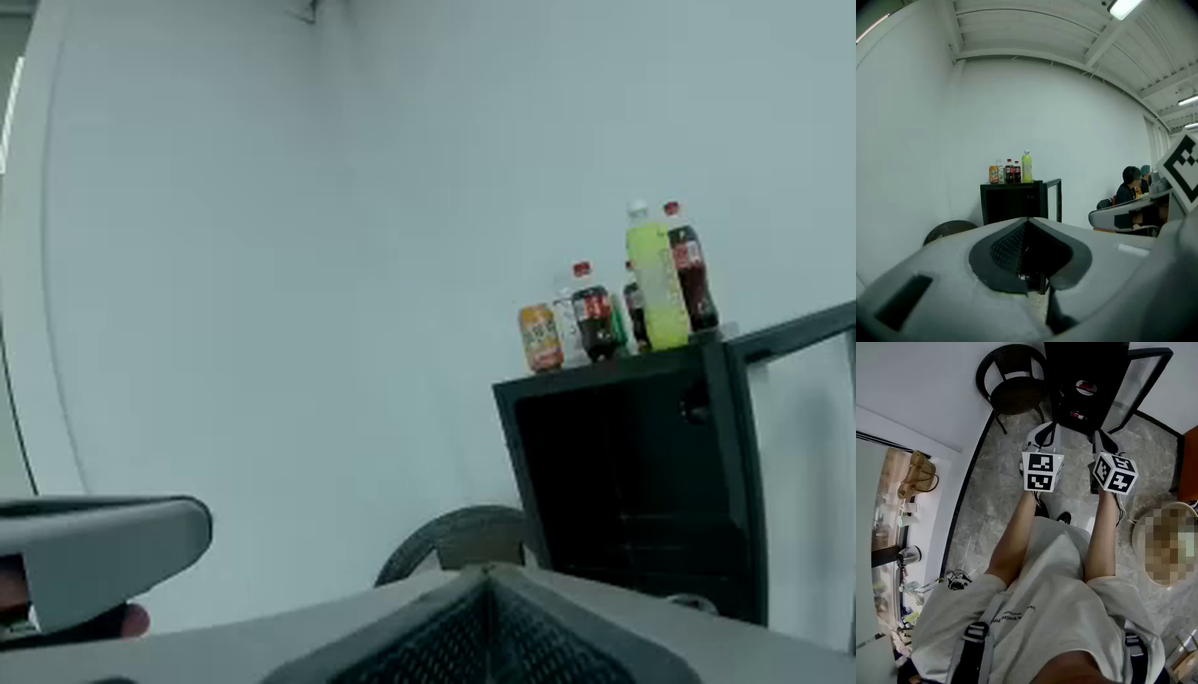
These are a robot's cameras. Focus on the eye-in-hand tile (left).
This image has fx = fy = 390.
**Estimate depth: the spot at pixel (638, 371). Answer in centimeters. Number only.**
48.9

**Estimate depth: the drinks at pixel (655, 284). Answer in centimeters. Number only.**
50.5

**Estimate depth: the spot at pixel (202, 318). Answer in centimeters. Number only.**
102.0

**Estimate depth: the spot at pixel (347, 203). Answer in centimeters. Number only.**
133.7

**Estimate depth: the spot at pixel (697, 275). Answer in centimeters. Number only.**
59.9

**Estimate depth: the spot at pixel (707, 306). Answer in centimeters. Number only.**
59.5

